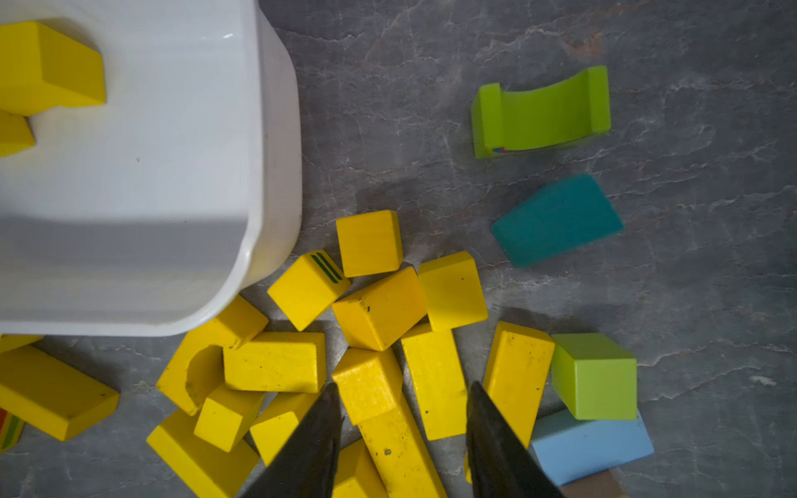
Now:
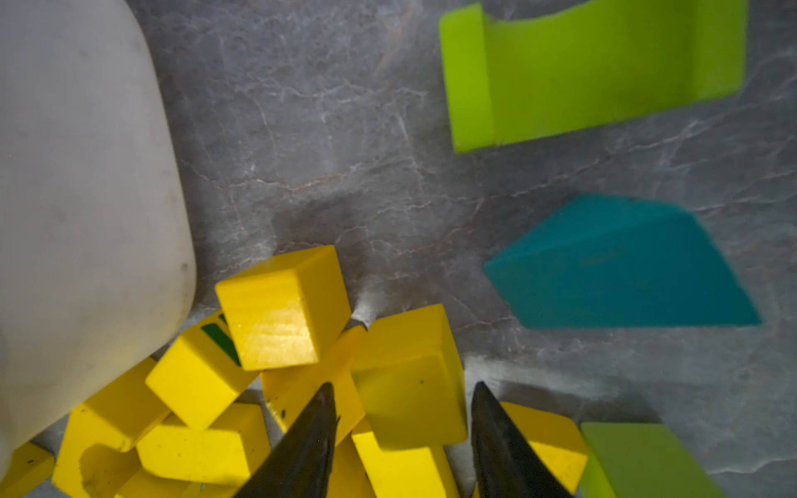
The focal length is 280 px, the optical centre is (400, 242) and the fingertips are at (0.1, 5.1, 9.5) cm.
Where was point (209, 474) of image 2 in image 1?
[283, 382]
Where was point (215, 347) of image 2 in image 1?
[319, 268]
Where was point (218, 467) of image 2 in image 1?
[292, 375]
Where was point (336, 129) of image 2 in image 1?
[405, 140]
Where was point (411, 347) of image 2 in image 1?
[453, 260]
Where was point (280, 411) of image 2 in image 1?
[366, 307]
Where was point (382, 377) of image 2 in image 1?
[437, 275]
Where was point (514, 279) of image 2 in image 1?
[510, 230]
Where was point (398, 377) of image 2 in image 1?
[448, 275]
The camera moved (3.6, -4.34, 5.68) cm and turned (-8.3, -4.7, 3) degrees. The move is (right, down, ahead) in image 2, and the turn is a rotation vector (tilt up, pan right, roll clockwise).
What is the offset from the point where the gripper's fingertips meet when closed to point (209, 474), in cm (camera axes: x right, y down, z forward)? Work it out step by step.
Same point in image 1: (283, 382)
Lens distortion: small
Without the rotation = (283, 382) rotated by (8.3, 4.7, -3) degrees = (321, 336)
Parallax in y = 336 - 474 = -138 px
Pixels from centre = 336 - 242 = 94 px
Depth = (focal length · move down - pixels from centre · move ahead) / parallax = (280 · (-4.34) - 94 · 5.68) / (-138) = (-1215.2 - 533.92) / (-138) = -1749.12 / (-138) = 12.7 cm
Right of the camera ≈ -8.7 cm
Down from the camera ≈ 9.8 cm
From the fingertips = (right, down, depth) - fingertips = (-8.7, 9.8, 12.7) - (0.1, 5.1, 9.5) = (-8.8, 4.7, 3.2) cm
If I closed now, would that point be between the fingertips? no
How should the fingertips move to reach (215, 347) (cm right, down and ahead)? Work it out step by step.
Same point in image 1: (319, 268)
Lens distortion: small
Without the rotation = (319, 268) rotated by (8.3, 4.7, -3) degrees = (344, 231)
Parallax in x = 344 - 215 = 129 px
Pixels from centre = 344 - 400 = -56 px
Depth = (focal length · move right - pixels from centre · move ahead) / parallax = (280 · 3.6 - (-56) · 5.68) / 129 = (1008 - (-318.08)) / 129 = 1326.08 / 129 = 10.3 cm
Right of the camera ≈ -6.8 cm
Down from the camera ≈ 3.6 cm
From the fingertips = (right, down, depth) - fingertips = (-6.8, 3.6, 10.3) - (0.1, 5.1, 9.5) = (-6.9, -1.5, 0.8) cm
If I closed now, would that point be between the fingertips? no
